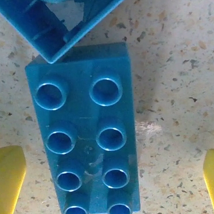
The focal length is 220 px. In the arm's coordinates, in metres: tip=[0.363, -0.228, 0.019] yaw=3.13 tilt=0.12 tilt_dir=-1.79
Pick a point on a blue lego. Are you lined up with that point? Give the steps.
Blue lego: at (85, 130)
Going straight down, the gripper lands at: (113, 159)
Offset right in the picture ≈ -0.009 m
Offset up in the picture ≈ 0.024 m
Picture right, in the arm's axes = (cos(yaw), sin(yaw)) = (cos(3.13), sin(3.13)) = (-1.000, 0.012)
Picture up, in the arm's axes = (-sin(yaw), cos(yaw)) = (-0.012, -1.000)
Move = offset right * picture right + offset up * picture up = -0.009 * (-1.000, 0.012) + 0.024 * (-0.012, -1.000) = (0.009, -0.024) m
Target = tip + move = (0.363, -0.228) + (0.009, -0.024) = (0.372, -0.252) m
Length of the move = sqrt(0.009^2 + (-0.024)^2) = 0.026 m
Lined up (within 0.02 m)? 0.026 >= 0.02, so no
